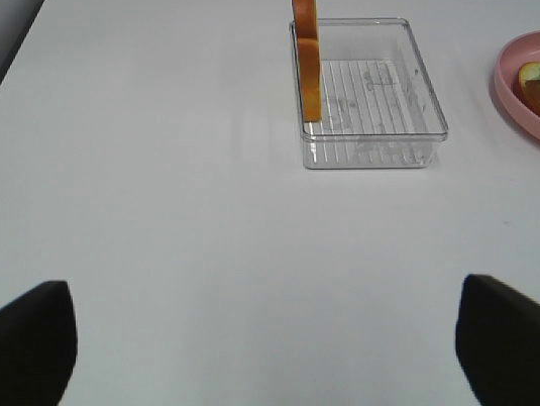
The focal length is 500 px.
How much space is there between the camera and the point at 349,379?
35.5 cm

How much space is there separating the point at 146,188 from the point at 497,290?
1.272 feet

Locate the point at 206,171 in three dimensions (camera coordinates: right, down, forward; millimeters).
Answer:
(-61, -30, 474)

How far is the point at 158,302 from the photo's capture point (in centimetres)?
38.9

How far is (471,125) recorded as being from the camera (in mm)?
520

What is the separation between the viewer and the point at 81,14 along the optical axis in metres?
0.64

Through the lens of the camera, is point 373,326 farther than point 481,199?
No

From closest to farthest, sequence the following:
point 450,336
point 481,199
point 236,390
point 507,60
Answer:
1. point 236,390
2. point 450,336
3. point 481,199
4. point 507,60

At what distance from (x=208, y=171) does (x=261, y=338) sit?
174 millimetres

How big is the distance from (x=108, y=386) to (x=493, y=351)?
0.30 m

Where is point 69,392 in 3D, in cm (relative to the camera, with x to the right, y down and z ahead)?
(-13.6, 12.8, 34.6)

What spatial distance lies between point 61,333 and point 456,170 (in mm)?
437

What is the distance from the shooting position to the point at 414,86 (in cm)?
51.9

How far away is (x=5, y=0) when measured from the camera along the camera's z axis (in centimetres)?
61.5

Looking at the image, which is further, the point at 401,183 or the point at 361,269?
the point at 401,183

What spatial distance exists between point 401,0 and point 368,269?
0.43 meters

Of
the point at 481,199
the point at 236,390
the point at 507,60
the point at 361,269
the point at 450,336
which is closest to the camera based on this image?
the point at 236,390

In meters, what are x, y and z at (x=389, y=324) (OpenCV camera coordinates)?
(0.089, 0.091, 0.381)

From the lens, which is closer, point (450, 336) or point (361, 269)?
point (450, 336)

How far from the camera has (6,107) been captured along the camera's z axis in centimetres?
52.4

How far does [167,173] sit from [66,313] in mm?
363

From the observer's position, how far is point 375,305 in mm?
391

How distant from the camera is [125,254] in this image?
41.5 centimetres
